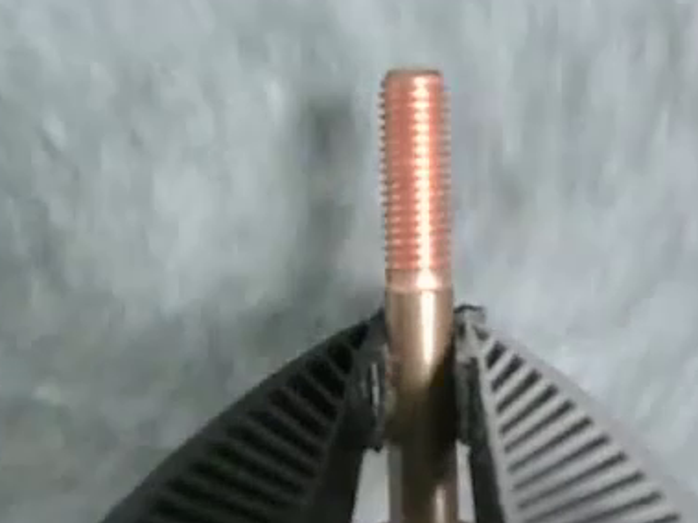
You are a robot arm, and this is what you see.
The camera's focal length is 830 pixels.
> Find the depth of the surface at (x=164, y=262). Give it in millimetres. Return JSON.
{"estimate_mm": 171}
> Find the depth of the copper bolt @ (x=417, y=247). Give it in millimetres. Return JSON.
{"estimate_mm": 120}
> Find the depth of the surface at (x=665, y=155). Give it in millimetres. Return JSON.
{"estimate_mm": 138}
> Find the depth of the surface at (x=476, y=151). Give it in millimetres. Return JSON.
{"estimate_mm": 146}
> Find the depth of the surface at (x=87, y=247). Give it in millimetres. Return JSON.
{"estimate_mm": 174}
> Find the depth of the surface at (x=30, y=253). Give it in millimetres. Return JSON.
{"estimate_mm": 178}
